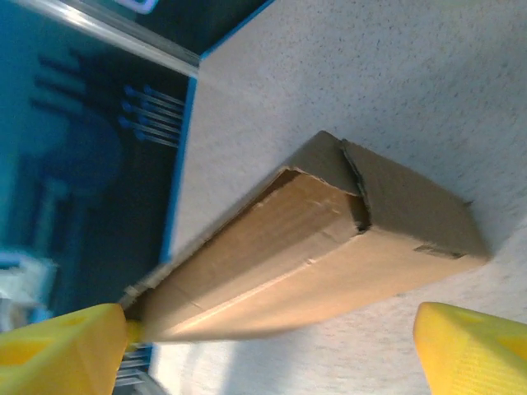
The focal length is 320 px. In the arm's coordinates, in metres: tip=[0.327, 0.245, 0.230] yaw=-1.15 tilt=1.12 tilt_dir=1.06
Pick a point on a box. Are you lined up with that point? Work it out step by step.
Box: at (344, 230)
Spot straight below the gripper: (514, 314)
Error right in the image ≈ -0.016 m
Error up in the image ≈ 0.039 m
Image right, in the arm's axes = (cos(yaw), sin(yaw)) = (cos(-1.15), sin(-1.15)) = (0.408, -0.913)
Image up, in the arm's axes = (-sin(yaw), cos(yaw)) = (0.913, 0.408)
Move = error right * image right + error up * image up = -0.016 * (0.408, -0.913) + 0.039 * (0.913, 0.408) = (0.029, 0.031) m
Goal = tip + move = (0.327, 0.245) + (0.029, 0.031) = (0.356, 0.276) m
Distance to move = sqrt(0.029^2 + 0.031^2) = 0.042 m
Lined up (within 0.02 m)? 0.042 >= 0.02, so no
